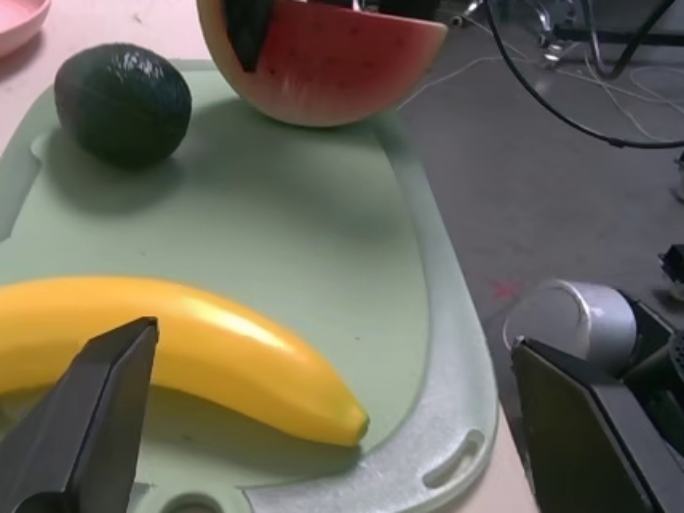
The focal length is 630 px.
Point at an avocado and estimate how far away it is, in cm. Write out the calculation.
Position in the image: (120, 95)
Opposite edges: (56, 105), (190, 105)
Size in the image = 190 − 56 = 134 px
True size ≈ 6.1 cm
Distance from the camera = focal length × true size ÷ size in the image = 630 × 6.1 ÷ 134 = 28.7 cm
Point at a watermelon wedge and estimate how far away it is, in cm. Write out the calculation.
Position in the image: (338, 66)
Opposite edges: (301, 125), (322, 4)
Size in the image = √((322 − 301)² + (125 − 4)²) = 123 px
True size ≈ 5.9 cm
Distance from the camera = focal length × true size ÷ size in the image = 630 × 5.9 ÷ 123 = 30.2 cm
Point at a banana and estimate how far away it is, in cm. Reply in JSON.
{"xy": [3, 339], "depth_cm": 18.2}
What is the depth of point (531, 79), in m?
2.274
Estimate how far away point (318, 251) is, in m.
0.265
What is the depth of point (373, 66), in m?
0.309
